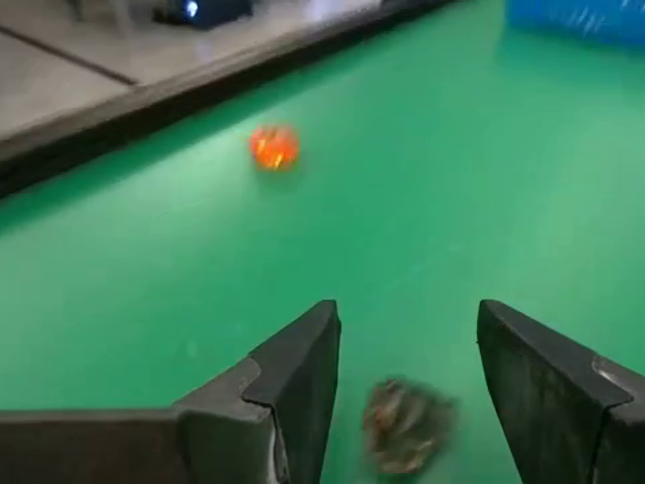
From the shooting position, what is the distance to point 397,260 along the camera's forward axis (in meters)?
0.175

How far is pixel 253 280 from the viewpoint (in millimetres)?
170

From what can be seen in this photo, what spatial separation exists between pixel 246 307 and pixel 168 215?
0.071 metres

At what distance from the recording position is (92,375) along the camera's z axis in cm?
14.0

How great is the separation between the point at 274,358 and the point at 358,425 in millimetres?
57

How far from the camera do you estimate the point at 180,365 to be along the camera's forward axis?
0.463ft

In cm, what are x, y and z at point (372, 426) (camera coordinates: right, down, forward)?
(1.4, 5.1, 11.9)

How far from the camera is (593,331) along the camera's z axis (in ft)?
0.458

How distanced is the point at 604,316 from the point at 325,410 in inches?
4.48

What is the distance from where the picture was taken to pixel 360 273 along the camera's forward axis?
170 millimetres

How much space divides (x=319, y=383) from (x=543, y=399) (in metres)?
0.040

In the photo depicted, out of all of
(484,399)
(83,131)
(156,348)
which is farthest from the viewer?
(83,131)

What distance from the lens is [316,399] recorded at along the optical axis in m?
0.081

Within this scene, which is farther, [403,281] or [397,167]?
[397,167]

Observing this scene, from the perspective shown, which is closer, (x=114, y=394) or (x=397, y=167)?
(x=114, y=394)

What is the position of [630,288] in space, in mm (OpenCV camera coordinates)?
(118, 18, 154)

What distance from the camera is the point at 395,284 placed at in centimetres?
16.3

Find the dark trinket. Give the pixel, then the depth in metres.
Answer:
(407, 425), 0.117 metres
